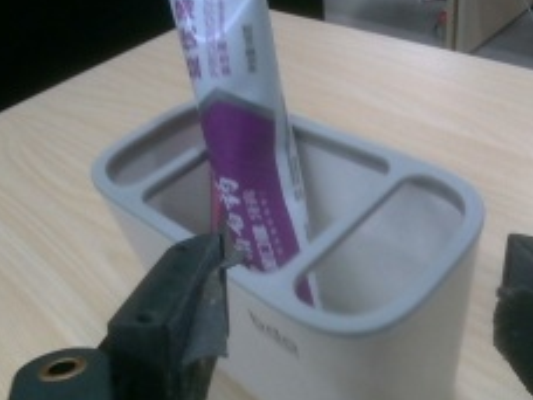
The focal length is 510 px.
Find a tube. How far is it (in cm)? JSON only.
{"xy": [237, 129], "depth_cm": 18.9}
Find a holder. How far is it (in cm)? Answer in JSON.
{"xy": [337, 340], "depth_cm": 13.8}
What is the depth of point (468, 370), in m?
0.25
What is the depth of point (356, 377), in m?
0.15
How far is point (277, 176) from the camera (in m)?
0.20
